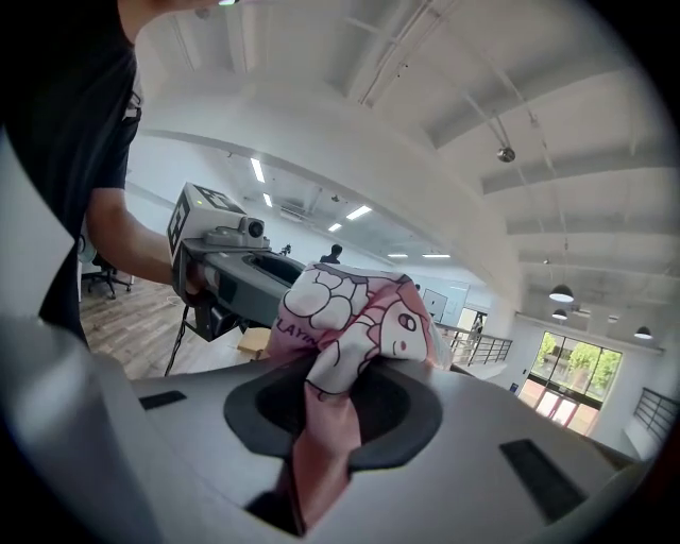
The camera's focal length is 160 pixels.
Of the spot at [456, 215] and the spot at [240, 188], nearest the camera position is the spot at [456, 215].
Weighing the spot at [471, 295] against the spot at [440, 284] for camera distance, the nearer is the spot at [471, 295].
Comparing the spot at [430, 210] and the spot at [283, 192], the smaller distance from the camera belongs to the spot at [430, 210].
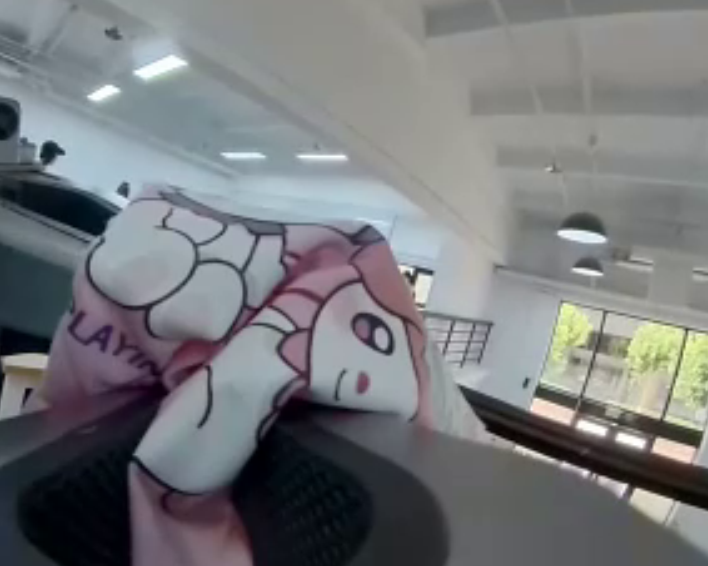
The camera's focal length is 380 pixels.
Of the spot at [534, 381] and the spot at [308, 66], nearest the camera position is the spot at [308, 66].
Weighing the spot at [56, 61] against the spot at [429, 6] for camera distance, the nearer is the spot at [429, 6].
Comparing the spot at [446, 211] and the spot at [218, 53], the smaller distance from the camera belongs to the spot at [218, 53].
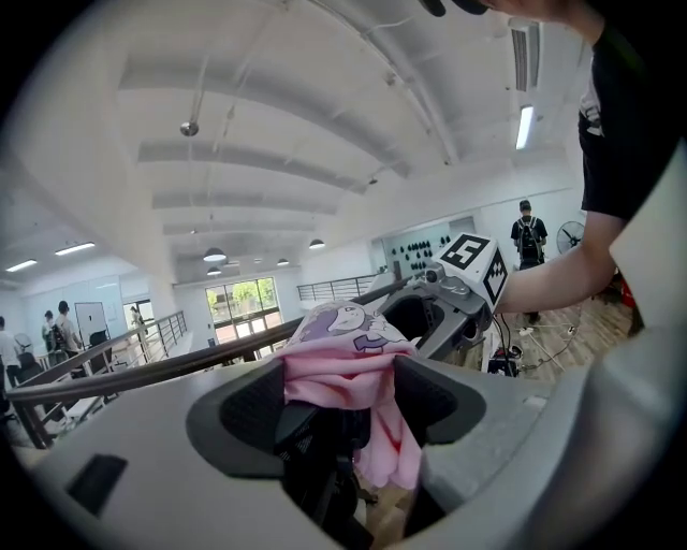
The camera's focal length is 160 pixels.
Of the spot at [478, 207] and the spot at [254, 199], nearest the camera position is the spot at [478, 207].
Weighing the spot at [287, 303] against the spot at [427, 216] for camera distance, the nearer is the spot at [427, 216].
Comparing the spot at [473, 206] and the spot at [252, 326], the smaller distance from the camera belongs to the spot at [473, 206].
